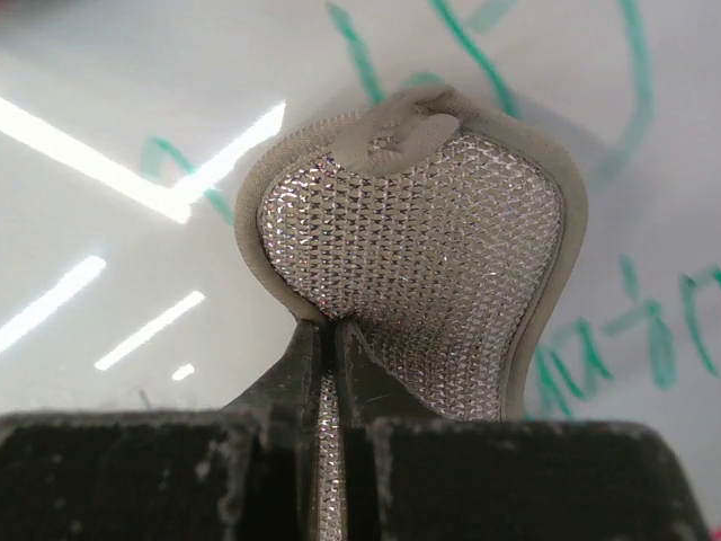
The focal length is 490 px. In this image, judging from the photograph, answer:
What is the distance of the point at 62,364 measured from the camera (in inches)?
6.26

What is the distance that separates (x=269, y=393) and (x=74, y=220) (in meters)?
0.094

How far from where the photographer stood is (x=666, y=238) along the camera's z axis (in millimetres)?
156

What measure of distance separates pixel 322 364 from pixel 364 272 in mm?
28

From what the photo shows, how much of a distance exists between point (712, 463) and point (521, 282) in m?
0.132

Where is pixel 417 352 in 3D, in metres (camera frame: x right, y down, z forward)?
(0.016, 0.023, 0.139)

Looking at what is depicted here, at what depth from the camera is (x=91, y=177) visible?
0.444 feet

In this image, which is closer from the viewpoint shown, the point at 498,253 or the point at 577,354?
the point at 498,253

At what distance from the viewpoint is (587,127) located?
0.140 metres

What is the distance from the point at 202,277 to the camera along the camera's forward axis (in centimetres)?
15.0

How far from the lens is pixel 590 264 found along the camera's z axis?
0.156 m

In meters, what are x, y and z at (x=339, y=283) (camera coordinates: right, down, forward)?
(-0.006, 0.003, 0.129)

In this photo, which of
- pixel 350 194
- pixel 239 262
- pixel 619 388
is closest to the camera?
pixel 350 194

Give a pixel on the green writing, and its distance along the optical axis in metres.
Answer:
(661,327), 0.168 metres

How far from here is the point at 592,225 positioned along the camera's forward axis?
15.2cm

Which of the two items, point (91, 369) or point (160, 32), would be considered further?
point (91, 369)

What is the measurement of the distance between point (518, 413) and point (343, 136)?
0.100m

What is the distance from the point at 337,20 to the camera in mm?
123
